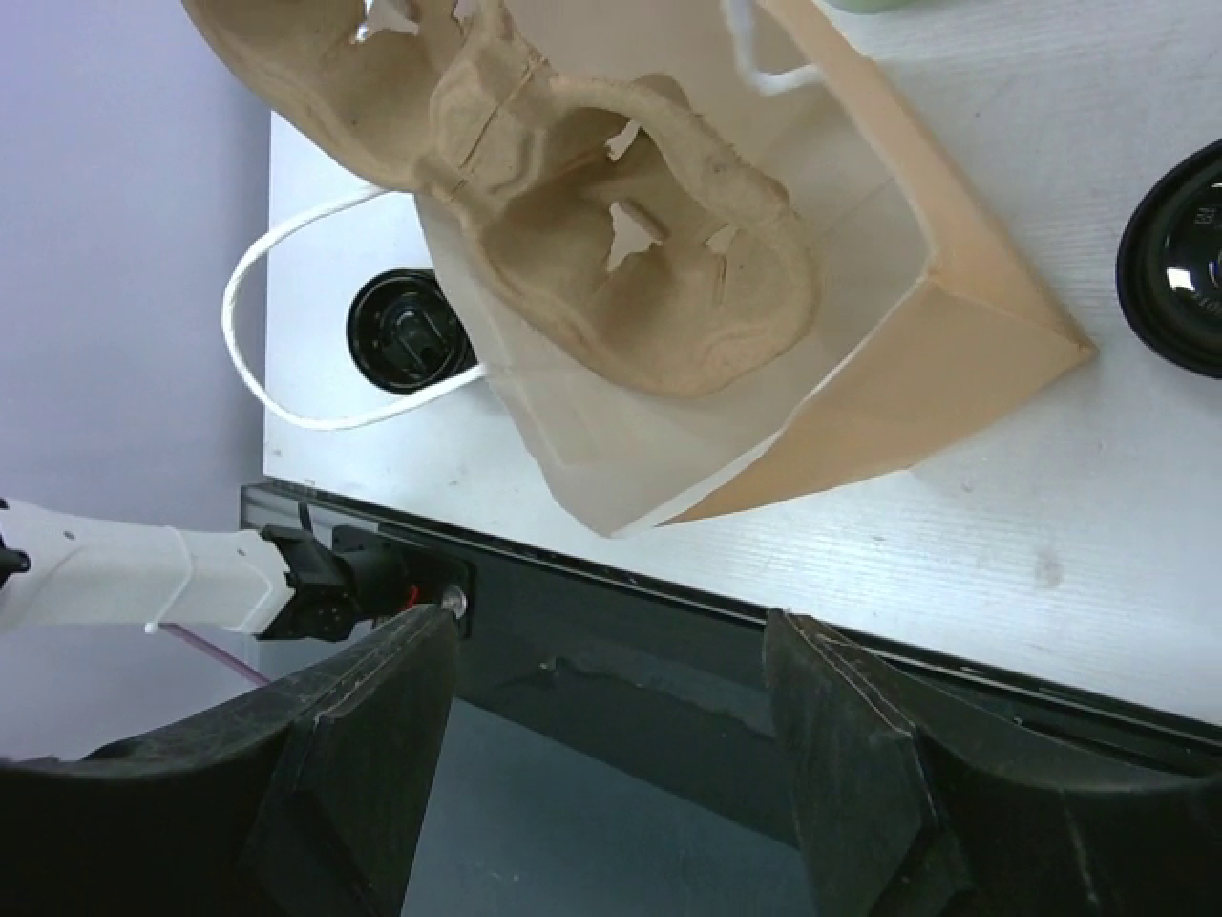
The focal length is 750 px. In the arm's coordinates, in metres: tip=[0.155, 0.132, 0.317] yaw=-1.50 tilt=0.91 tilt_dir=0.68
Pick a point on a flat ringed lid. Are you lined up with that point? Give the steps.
Flat ringed lid: at (1180, 260)
Spot straight below the gripper: (950, 415)
Gap right in the image ≈ 0.091 m
Gap up in the image ≈ 0.069 m
Image right, in the arm's axes = (cos(yaw), sin(yaw)) = (cos(-1.50), sin(-1.50)) = (0.071, -0.997)
Image up, in the arm's axes = (-sin(yaw), cos(yaw)) = (0.997, 0.071)
Move = gap right · image right + gap up · image up = 0.091 · (0.071, -0.997) + 0.069 · (0.997, 0.071) = (0.075, -0.086) m
Goal = tip + move = (0.155, 0.132) + (0.075, -0.086) = (0.230, 0.046) m
Distance to move = √(0.075² + (-0.086)²) = 0.114 m
Lined up (within 0.02 m)? 0.114 ≥ 0.02, so no
